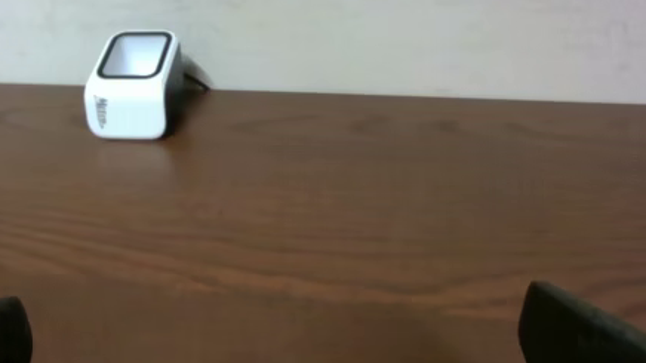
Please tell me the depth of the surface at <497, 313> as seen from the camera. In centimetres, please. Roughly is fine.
roughly 32 cm
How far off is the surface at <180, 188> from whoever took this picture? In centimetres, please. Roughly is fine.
roughly 42 cm
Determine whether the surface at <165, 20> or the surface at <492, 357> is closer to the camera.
the surface at <492, 357>
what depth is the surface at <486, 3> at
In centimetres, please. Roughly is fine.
roughly 53 cm
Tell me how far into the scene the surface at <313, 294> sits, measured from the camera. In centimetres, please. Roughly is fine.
roughly 32 cm
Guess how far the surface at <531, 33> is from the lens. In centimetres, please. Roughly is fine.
roughly 55 cm
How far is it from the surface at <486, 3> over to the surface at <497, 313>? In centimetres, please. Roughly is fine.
roughly 36 cm
